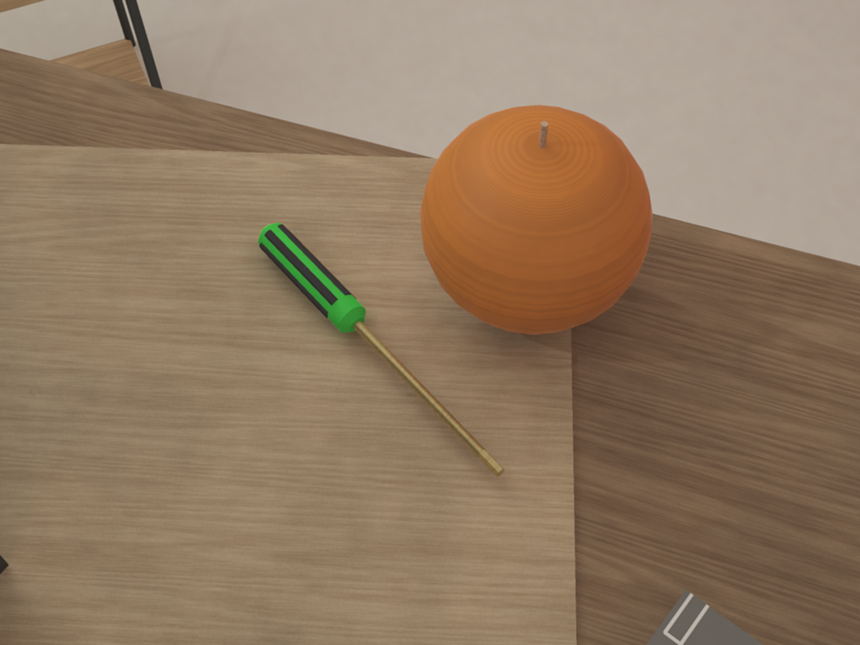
<question>Of the spot at pixel (497, 197) and the spot at pixel (223, 75), which sits deeper in the scene?</question>
<answer>Farther: the spot at pixel (223, 75)</answer>
<question>Check which of the spot at pixel (504, 105) and the screwdriver at pixel (351, 319) is farther from the camera.</question>
<answer>The more distant is the spot at pixel (504, 105).</answer>
<question>Quick one: depth of the spot at pixel (646, 266)? Measure in millimetres.</question>
<answer>The depth is 432 mm.</answer>
